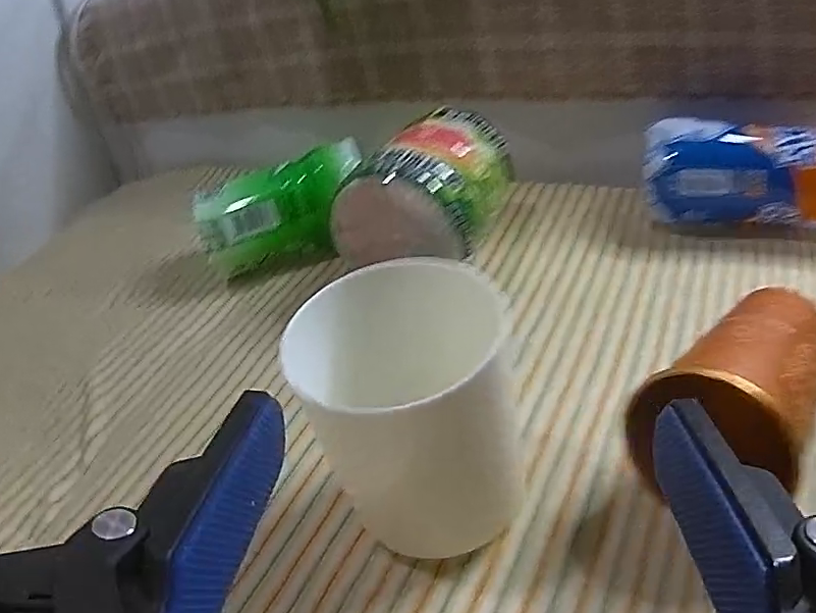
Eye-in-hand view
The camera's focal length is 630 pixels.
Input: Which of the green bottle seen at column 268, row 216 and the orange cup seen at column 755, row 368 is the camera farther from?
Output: the green bottle
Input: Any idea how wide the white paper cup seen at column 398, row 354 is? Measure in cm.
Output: roughly 6.5cm
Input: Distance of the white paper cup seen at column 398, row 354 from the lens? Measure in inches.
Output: roughly 9.3in
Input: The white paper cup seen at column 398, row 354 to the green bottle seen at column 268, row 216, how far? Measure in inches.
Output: roughly 7.5in
